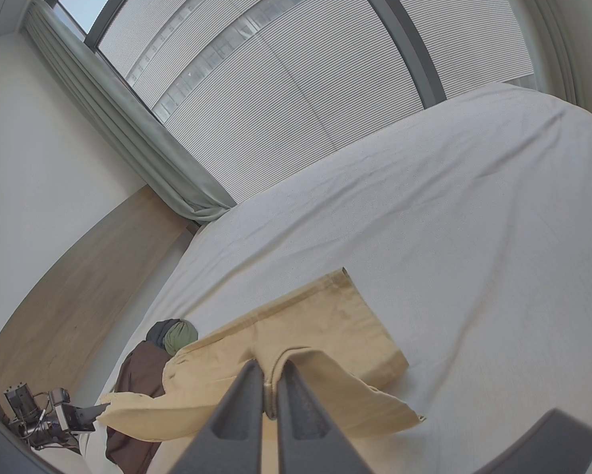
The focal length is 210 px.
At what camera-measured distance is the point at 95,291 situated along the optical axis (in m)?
0.651

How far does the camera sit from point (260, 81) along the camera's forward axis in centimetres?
93.6

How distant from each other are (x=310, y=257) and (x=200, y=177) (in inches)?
39.76

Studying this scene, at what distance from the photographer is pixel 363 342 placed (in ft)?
0.834

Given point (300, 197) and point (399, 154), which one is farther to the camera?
point (300, 197)

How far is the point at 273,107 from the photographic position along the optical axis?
1.015 metres

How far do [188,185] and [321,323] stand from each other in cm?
118.4

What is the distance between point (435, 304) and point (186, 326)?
0.571 meters

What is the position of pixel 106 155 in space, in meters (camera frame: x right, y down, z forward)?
(-1.189, -0.556, 0.945)

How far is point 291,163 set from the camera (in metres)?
1.194

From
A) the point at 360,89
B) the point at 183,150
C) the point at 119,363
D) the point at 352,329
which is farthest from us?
the point at 183,150

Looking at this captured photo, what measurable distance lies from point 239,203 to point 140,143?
0.717m

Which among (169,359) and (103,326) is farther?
(103,326)

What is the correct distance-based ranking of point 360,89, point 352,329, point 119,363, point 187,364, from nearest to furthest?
point 352,329 < point 187,364 < point 119,363 < point 360,89

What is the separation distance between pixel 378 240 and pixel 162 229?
1.206m

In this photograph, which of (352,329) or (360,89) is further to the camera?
(360,89)

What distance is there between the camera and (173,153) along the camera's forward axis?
1042 mm

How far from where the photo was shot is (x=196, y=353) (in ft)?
1.313

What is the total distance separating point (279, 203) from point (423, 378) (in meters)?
0.769

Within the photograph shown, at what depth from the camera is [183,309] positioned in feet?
2.007

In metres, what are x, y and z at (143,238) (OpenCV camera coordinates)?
(-0.856, 0.000, 0.976)

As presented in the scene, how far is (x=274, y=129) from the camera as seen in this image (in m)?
1.088

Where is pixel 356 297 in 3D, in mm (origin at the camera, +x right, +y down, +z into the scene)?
(101, 98, 330)
